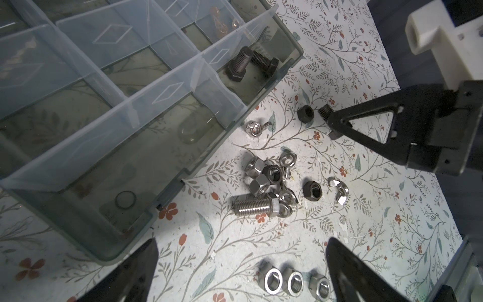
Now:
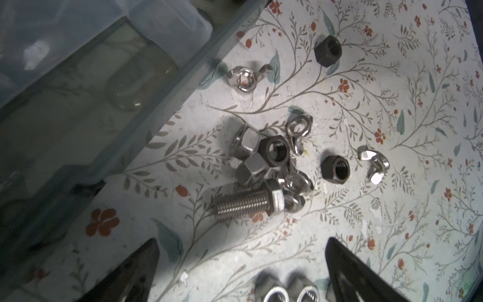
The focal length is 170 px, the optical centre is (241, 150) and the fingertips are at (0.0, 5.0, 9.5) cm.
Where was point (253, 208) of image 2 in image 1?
[260, 210]
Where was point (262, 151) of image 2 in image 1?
[265, 173]
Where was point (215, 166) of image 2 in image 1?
[235, 182]
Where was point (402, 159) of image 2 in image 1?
[360, 189]
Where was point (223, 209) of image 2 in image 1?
[241, 209]
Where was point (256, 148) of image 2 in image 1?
[261, 171]
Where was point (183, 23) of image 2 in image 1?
[224, 95]
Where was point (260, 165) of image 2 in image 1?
[265, 181]
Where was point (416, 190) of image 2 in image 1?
[373, 213]
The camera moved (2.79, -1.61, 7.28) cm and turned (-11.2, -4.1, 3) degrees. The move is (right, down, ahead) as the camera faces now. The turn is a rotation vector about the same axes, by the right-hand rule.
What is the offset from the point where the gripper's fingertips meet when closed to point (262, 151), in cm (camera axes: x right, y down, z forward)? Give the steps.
In image 1: (265, 173)
Lens distortion: small
Without the rotation = (265, 173) rotated by (11.2, 4.1, -3) degrees = (278, 138)
Parallax in x = 278 - 262 = 16 px
Pixels from centre = 278 - 241 = 37 px
Depth = (focal length · move right - pixels from centre · move ahead) / parallax = (170 · 2.79 - 37 · 7.28) / 16 = (474.3 - 269.36) / 16 = 204.94 / 16 = 12.8 cm
Right of the camera = (x - centre x) · depth / focal length = (262 - 241) · 12.8 / 170 = 1.6 cm
Down from the camera = (y - centre y) · depth / focal length = (151 - 150) · 12.8 / 170 = 0.1 cm
Offset = (right, down, depth) - fingertips = (1.6, 0.1, 12.8) - (0.0, 5.0, 9.5) = (1.6, -4.9, 3.3) cm
Would the fingertips close on that exact spot? no
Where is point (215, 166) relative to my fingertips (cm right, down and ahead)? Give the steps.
In image 1: (235, 182)
Lens distortion: small
Without the rotation = (235, 182) rotated by (11.2, 4.1, -3) degrees = (248, 148)
Parallax in x = 248 - 215 = 33 px
Pixels from centre = 248 - 241 = 7 px
Depth = (focal length · move right - pixels from centre · move ahead) / parallax = (170 · 2.79 - 7 · 7.28) / 33 = (474.3 - 50.96) / 33 = 423.34 / 33 = 12.8 cm
Right of the camera = (x - centre x) · depth / focal length = (215 - 241) · 12.8 / 170 = -2.0 cm
Down from the camera = (y - centre y) · depth / focal length = (166 - 150) · 12.8 / 170 = 1.2 cm
Offset = (right, down, depth) - fingertips = (-2.0, 1.2, 12.8) - (0.0, 5.0, 9.5) = (-2.0, -3.8, 3.3) cm
Would the fingertips close on that exact spot? no
